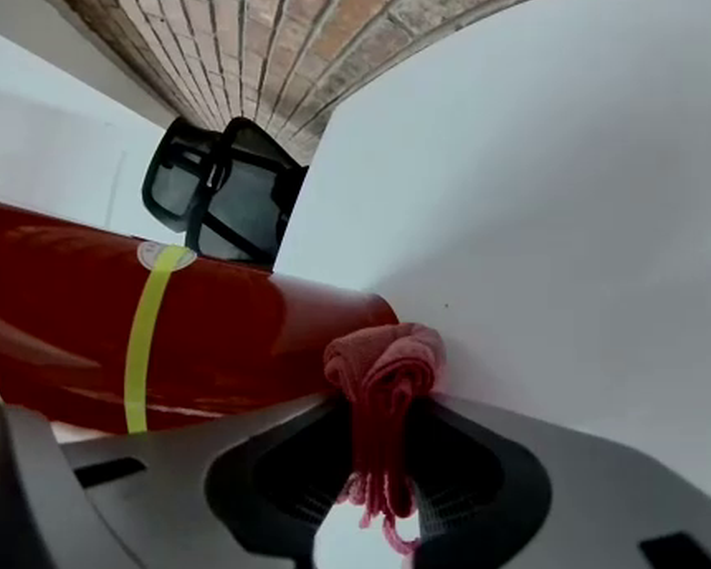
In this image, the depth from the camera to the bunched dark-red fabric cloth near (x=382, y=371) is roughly 9.9 cm.
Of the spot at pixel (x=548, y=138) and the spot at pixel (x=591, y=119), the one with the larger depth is the spot at pixel (x=548, y=138).
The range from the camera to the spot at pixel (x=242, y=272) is 15.0 cm.
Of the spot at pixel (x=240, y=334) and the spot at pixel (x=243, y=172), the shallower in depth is the spot at pixel (x=240, y=334).
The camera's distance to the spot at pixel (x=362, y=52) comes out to 29.1 cm.
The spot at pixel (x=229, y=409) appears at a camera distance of 12.2 cm.
